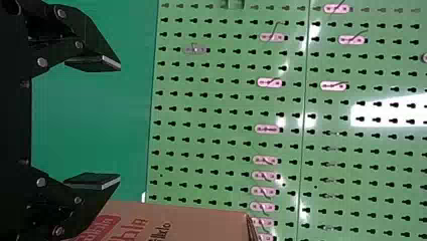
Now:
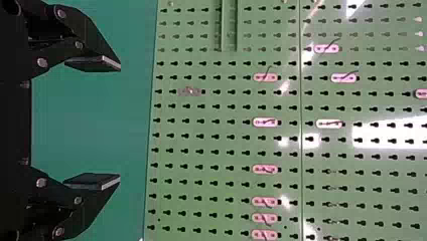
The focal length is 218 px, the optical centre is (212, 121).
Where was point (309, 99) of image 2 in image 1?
[315, 61]
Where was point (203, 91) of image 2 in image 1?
[208, 50]
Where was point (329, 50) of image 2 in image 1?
[339, 10]
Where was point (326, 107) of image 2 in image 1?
[331, 70]
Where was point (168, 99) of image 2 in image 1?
[172, 57]
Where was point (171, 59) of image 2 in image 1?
[176, 16]
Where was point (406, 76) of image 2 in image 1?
[415, 40]
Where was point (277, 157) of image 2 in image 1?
[279, 117]
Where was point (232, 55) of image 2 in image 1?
[238, 13]
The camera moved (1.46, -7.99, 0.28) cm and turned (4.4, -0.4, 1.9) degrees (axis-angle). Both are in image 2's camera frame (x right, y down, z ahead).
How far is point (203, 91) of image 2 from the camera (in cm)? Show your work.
Match in image 1: (208, 50)
Lens distortion: small
Corrected for the turn = (208, 50) rotated by (-4.4, 0.4, -1.9) degrees = (208, 68)
Parallax in y = 68 - 91 = -23 px
Pixels from centre = 68 - 121 = -53 px
Depth = (focal length · move down - pixels from centre · move ahead) / parallax = (218 · (-7.99) - (-53) · 0.28) / (-23) = (-1741.82 - (-14.84)) / (-23) = -1726.98 / (-23) = 75.1 cm
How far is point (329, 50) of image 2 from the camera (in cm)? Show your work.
Match in image 1: (339, 10)
Lens distortion: small
Corrected for the turn = (339, 10) rotated by (-4.4, 0.4, -1.9) degrees = (333, 26)
Parallax in y = 26 - 50 = -24 px
Pixels from centre = 26 - 121 = -95 px
Depth = (focal length · move down - pixels from centre · move ahead) / parallax = (218 · (-7.99) - (-95) · 0.28) / (-24) = (-1741.82 - (-26.6)) / (-24) = -1715.22 / (-24) = 71.5 cm
